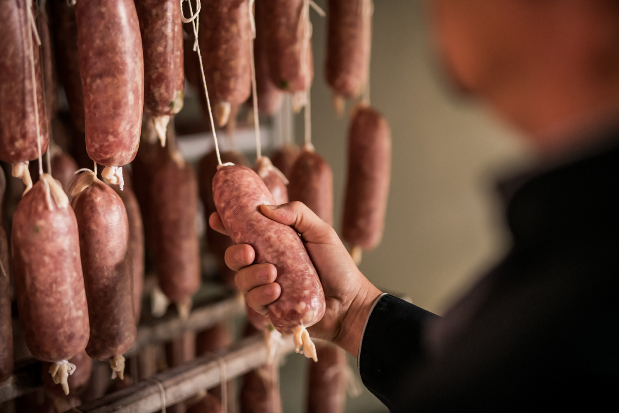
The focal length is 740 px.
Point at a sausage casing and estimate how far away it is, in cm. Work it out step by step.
Location: (272, 250)
Edges: (226, 167), (315, 358)
Span in pixels = sqrt((315 - 226)**2 + (358 - 167)**2) = 211 px
True span ~ 18.3 cm
Distance = focal length * true span / span in pixels = 740 * 18.3 / 211 = 64.2 cm
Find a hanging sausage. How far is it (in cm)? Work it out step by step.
Location: (50, 277)
Edges: (41, 175), (65, 392)
Span in pixels = sqrt((65 - 41)**2 + (392 - 175)**2) = 218 px
True span ~ 18.2 cm
Distance = focal length * true span / span in pixels = 740 * 18.2 / 218 = 61.8 cm
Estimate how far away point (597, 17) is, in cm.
44.0
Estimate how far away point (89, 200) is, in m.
0.65
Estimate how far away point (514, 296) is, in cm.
47.8
